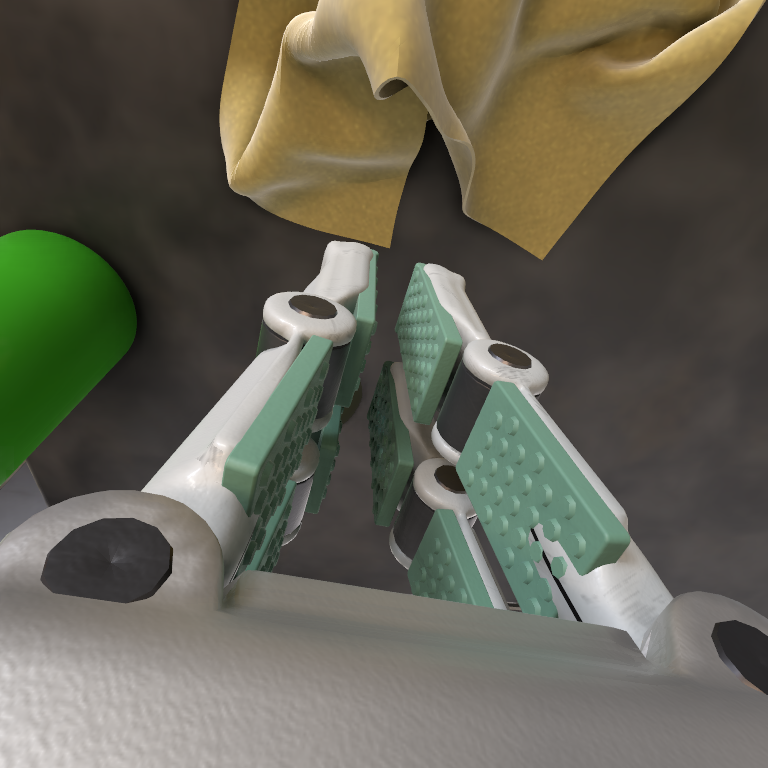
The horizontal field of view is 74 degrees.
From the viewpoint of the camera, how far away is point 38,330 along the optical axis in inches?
7.74

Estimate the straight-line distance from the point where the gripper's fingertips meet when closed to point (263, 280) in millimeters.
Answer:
141

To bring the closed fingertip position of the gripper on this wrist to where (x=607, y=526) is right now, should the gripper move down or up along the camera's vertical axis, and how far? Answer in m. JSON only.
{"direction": "down", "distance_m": 0.020}

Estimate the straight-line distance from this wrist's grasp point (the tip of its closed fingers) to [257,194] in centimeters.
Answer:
12.2

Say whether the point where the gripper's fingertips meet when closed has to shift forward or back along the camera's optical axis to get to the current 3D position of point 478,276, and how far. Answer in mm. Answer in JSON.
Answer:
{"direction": "forward", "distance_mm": 113}

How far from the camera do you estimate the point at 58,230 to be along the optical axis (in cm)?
24.1

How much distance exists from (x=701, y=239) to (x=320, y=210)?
17.1 cm

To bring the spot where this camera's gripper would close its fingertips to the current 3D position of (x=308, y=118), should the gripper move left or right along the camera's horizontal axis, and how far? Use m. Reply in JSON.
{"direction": "left", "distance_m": 0.025}

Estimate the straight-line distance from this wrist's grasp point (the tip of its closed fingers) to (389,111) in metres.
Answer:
0.11

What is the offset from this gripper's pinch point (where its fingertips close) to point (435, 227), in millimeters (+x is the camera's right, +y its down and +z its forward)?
(26, -67, 101)

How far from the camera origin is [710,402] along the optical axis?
10.78 inches

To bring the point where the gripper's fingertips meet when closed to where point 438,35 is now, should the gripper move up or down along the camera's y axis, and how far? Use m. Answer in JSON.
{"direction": "up", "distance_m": 0.104}

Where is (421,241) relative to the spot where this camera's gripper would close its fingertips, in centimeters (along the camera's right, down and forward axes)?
(2.0, -6.2, 10.5)

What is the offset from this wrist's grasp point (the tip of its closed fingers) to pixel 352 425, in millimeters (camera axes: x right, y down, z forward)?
(-16, 28, 168)

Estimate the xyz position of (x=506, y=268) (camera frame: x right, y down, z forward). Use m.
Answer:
(0.058, -0.054, 0.239)

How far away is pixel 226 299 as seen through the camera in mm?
256

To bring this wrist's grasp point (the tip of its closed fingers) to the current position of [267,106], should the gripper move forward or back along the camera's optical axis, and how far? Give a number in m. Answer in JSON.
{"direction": "forward", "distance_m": 0.055}

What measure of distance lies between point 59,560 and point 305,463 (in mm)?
63

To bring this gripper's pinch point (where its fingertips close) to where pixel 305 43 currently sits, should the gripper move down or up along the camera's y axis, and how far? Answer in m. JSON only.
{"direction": "up", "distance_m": 0.102}

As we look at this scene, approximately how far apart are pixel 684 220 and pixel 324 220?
15.9 centimetres
